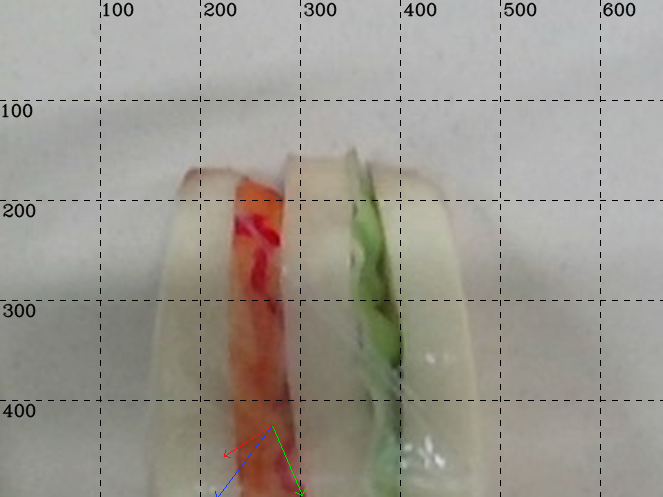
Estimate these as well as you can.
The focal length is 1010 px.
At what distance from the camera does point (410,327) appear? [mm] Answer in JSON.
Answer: {"value_mm": 152}
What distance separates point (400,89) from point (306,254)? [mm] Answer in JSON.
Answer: {"value_mm": 42}
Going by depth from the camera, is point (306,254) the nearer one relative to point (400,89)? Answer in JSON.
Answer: {"value": true}
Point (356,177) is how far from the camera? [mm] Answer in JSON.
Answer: {"value_mm": 179}
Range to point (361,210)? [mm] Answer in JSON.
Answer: {"value_mm": 169}
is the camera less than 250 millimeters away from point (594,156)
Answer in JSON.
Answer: {"value": true}
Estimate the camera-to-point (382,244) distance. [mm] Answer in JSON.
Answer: {"value_mm": 165}
